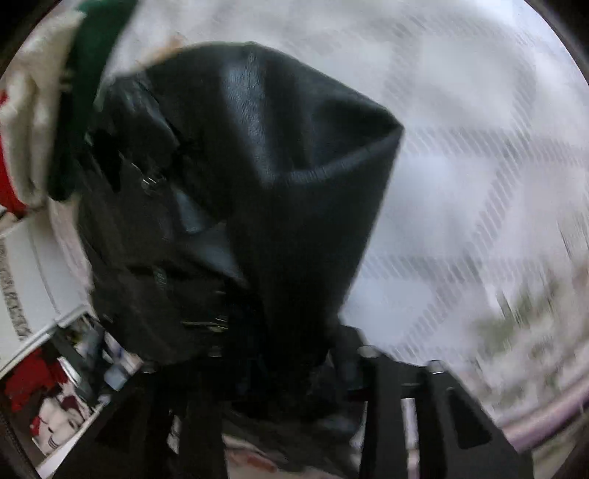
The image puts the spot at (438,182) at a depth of 10.3 cm.
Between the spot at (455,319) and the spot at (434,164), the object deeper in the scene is the spot at (455,319).
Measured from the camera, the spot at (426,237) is 11.7 cm away.
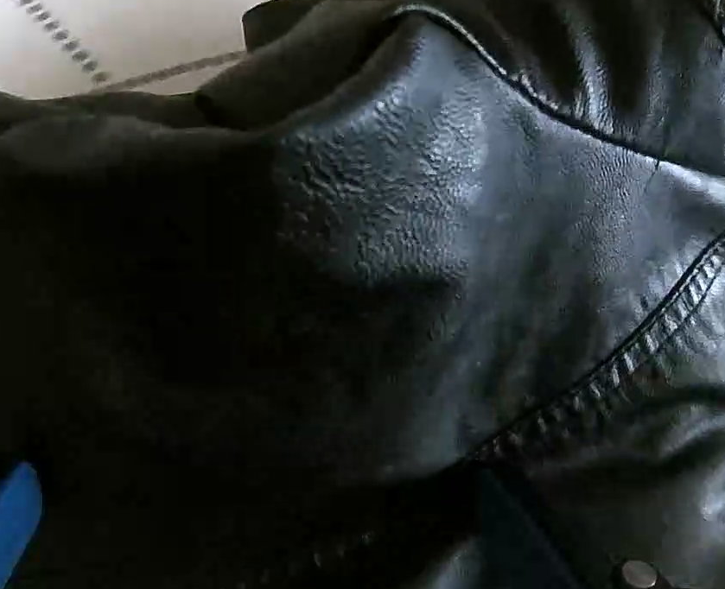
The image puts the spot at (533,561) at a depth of 8.2 cm.
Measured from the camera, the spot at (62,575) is 8.3 cm away.
